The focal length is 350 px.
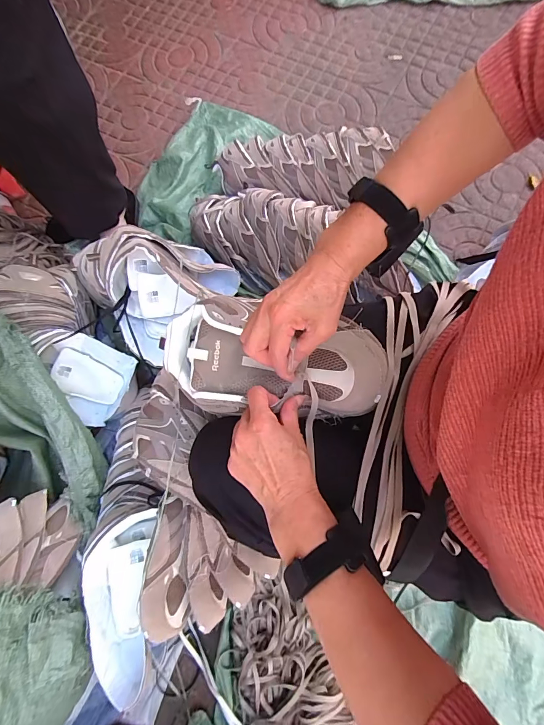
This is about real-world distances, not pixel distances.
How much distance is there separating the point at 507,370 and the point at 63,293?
769 millimetres

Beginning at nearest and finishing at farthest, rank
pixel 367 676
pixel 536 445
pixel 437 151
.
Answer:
pixel 536 445, pixel 367 676, pixel 437 151

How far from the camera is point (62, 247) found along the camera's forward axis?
830 millimetres

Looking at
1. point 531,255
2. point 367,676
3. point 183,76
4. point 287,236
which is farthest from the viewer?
point 183,76

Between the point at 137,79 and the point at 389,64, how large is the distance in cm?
71.4

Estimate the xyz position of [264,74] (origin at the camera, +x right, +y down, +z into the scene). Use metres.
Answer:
(-0.022, -0.814, 1.005)

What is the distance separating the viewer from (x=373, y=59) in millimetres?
1009

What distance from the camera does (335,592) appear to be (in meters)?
0.266

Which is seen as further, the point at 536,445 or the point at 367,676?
the point at 367,676

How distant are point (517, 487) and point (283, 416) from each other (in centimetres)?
22.9

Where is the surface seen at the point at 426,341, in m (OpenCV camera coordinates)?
(0.177, -0.024, 0.407)

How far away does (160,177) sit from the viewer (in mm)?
919

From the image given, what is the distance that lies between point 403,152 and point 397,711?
0.409 metres

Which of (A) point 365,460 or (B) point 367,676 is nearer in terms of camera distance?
(B) point 367,676

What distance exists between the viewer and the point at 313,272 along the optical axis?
1.134 feet

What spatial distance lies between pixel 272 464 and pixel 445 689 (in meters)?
0.189

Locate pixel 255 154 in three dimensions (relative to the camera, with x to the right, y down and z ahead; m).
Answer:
(-0.037, -0.452, 0.773)

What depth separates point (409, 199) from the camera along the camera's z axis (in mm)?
320

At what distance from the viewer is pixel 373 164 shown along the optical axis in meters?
0.764

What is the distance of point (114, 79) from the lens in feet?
3.315

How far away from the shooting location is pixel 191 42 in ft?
3.357

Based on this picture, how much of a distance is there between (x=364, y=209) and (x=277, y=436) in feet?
0.743

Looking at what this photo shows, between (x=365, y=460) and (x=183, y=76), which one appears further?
(x=183, y=76)
